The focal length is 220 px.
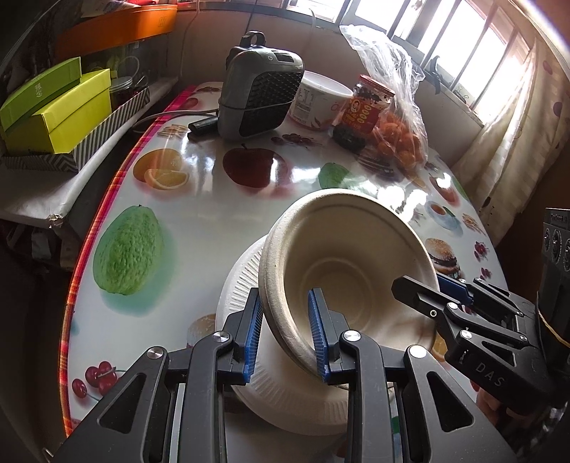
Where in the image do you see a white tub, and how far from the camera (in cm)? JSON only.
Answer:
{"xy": [320, 99], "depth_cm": 30.7}

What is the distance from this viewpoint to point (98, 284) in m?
0.136

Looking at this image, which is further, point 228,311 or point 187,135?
point 187,135

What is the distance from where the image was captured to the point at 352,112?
30.4cm

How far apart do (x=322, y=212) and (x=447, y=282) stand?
11.6 cm

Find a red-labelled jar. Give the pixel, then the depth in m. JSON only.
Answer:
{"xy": [363, 110], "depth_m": 0.291}

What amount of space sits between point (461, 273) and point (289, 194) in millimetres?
309

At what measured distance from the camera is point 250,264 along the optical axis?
160 mm

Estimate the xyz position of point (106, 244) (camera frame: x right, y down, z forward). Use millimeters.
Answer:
(-165, 5, 155)

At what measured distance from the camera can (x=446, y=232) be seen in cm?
31.7

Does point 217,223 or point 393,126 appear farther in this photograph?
point 393,126

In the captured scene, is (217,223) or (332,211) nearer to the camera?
(332,211)

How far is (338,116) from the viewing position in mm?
341

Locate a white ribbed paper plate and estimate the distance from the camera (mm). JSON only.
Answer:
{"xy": [246, 278], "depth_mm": 155}

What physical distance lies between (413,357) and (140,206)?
0.794 ft

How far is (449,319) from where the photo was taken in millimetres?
96

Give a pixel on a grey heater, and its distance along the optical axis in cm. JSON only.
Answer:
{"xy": [259, 95], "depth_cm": 21.7}

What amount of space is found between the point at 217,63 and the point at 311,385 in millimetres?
639

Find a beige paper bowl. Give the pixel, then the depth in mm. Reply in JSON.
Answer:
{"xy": [341, 263], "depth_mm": 170}

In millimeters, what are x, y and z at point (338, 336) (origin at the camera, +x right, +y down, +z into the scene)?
(22, 39, 80)

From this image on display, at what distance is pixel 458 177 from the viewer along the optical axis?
62.2 cm

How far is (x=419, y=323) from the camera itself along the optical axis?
12.7 centimetres
